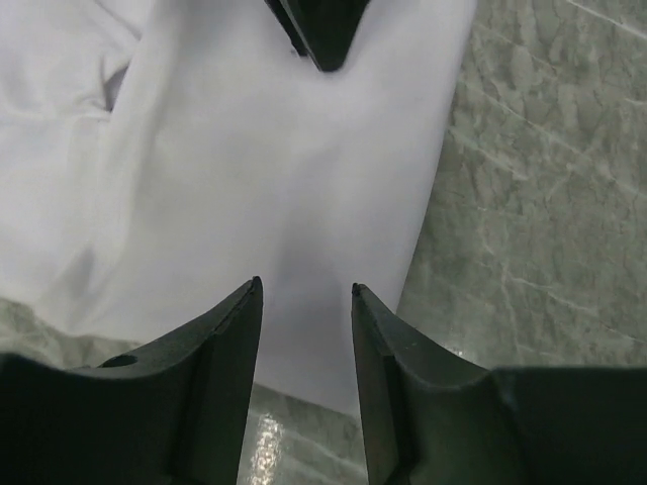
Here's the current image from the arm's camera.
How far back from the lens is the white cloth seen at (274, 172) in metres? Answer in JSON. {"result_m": 0.202}
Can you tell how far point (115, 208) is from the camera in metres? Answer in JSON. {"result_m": 0.204}
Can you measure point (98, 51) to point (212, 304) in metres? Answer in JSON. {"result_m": 0.151}
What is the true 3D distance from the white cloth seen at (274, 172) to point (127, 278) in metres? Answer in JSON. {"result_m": 0.095}
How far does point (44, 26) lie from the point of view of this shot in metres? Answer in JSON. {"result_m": 0.224}
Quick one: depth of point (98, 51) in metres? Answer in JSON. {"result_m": 0.212}
